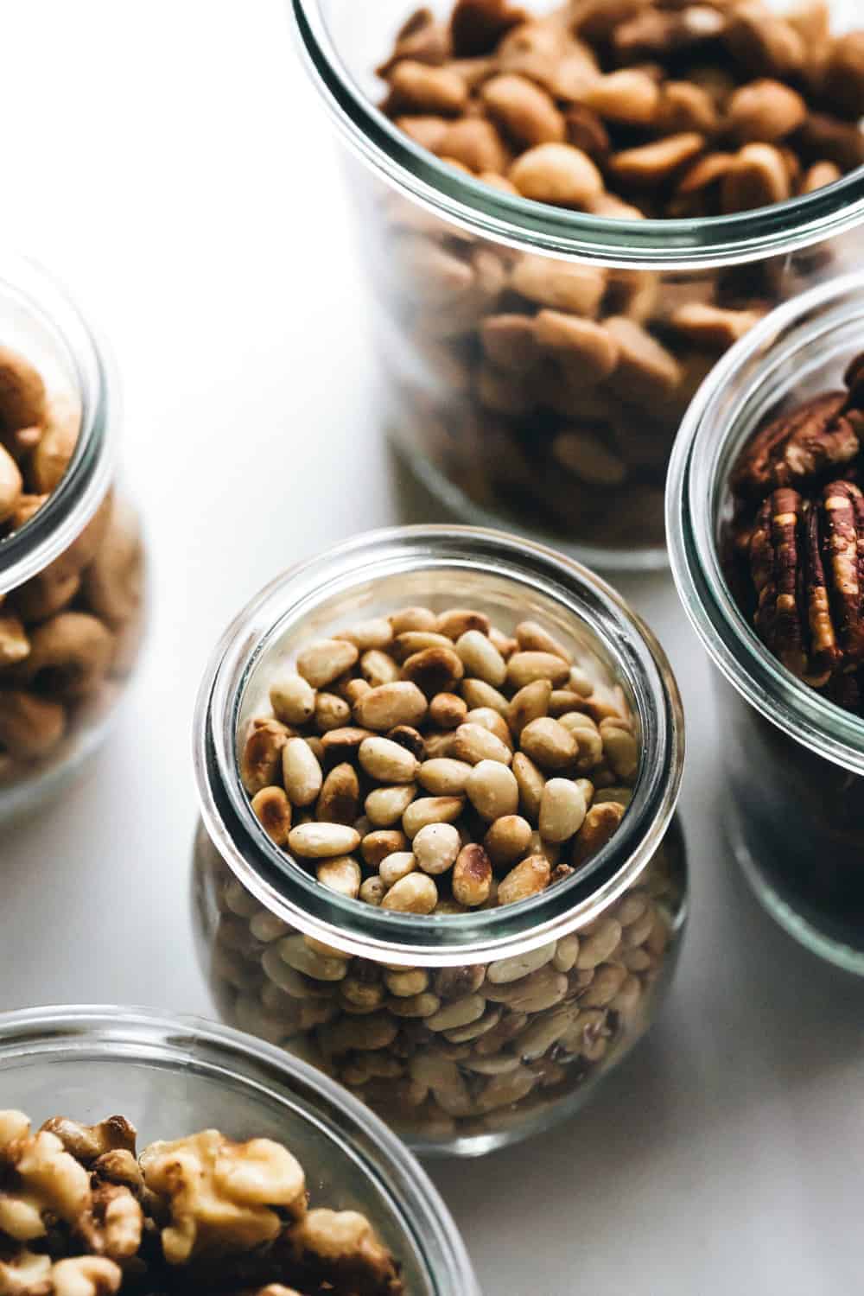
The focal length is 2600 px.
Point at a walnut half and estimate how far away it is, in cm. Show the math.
Pixel: (222, 1192)
Edges: (155, 1195), (305, 1190)
Size in pixels = sqrt((305 - 155)**2 + (1195 - 1190)**2) = 150 px
Actual size ~ 2.0 cm
Distance = focal length * actual size / size in pixels = 2600 * 2.0 / 150 = 34.7 cm
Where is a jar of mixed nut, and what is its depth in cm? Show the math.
Pixel: (443, 827)
Edges: (412, 531), (474, 1148)
Size in pixels = sqrt((474 - 412)**2 + (1148 - 531)**2) = 620 px
Actual size ~ 9.4 cm
Distance = focal length * actual size / size in pixels = 2600 * 9.4 / 620 = 39.4 cm
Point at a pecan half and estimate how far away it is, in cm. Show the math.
Pixel: (780, 577)
Edges: (776, 490), (788, 669)
Size in pixels = sqrt((788 - 776)**2 + (669 - 490)**2) = 179 px
Actual size ~ 2.8 cm
Distance = focal length * actual size / size in pixels = 2600 * 2.8 / 179 = 40.7 cm
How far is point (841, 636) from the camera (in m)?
0.394
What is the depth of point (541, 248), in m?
0.413
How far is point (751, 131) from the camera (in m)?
0.465
